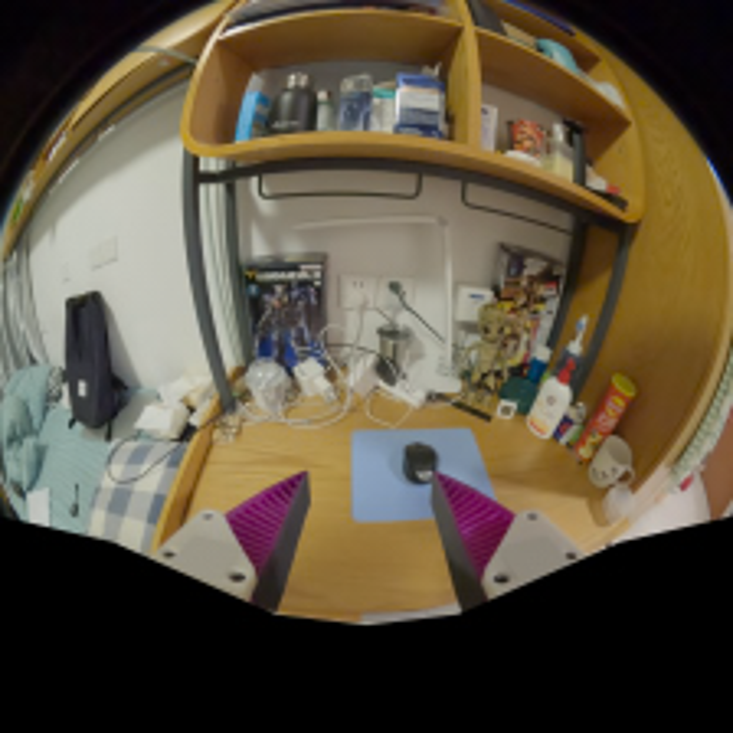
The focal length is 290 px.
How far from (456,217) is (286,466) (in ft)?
2.17

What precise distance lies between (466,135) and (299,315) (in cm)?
51.4

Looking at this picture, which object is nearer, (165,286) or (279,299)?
(279,299)

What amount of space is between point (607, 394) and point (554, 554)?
0.59m

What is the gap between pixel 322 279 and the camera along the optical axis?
0.60 metres

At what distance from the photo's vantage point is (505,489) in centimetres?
47.2

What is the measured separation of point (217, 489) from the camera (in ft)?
1.50

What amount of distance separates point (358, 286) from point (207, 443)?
20.05 inches

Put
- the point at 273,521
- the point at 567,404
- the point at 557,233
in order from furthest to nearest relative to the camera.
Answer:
1. the point at 557,233
2. the point at 567,404
3. the point at 273,521

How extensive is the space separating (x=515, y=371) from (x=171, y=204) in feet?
3.53

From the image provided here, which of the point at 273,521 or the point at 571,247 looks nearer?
the point at 273,521

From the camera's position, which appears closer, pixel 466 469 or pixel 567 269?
pixel 466 469

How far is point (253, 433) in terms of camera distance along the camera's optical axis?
1.902ft

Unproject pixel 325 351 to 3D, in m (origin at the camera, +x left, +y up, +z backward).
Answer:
(0.104, 0.035, -0.716)

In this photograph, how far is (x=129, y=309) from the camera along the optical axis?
2.288 feet

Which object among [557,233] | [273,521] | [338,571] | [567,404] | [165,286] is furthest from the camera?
[165,286]

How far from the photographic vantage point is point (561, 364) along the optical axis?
2.009ft

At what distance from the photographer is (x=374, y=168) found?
1.376 ft

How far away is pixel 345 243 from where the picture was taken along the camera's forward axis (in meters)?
0.63

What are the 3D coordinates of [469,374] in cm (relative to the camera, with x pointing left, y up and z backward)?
(-28.0, -2.5, -75.1)

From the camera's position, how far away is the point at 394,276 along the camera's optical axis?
0.68 m

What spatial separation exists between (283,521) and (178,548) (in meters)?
0.05

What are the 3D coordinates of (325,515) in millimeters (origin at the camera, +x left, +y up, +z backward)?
(71, -256, -439)
